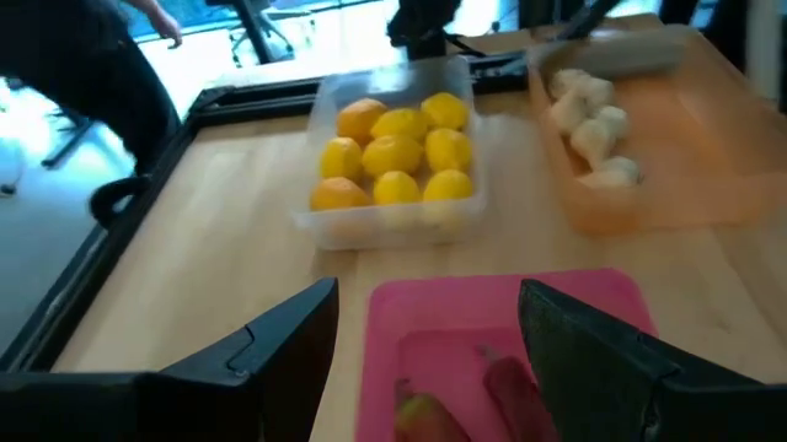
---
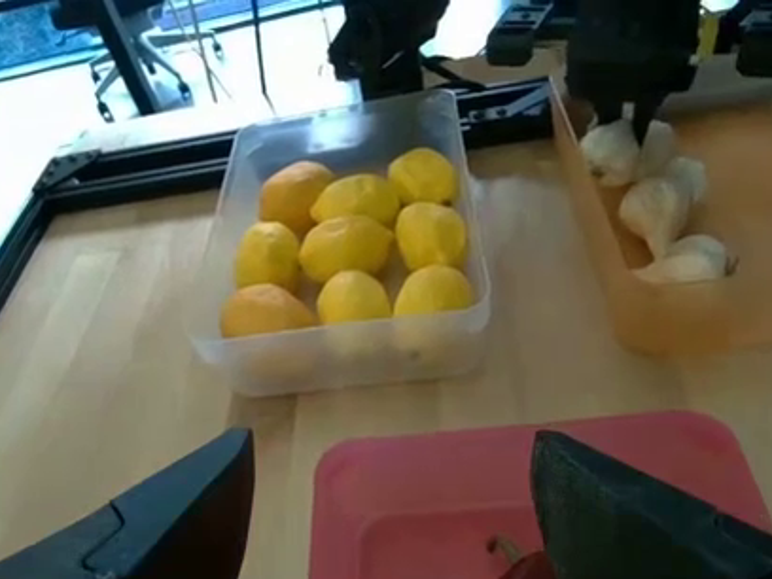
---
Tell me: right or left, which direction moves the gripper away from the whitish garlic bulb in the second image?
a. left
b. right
a

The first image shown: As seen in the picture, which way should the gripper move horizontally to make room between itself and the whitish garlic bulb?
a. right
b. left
b

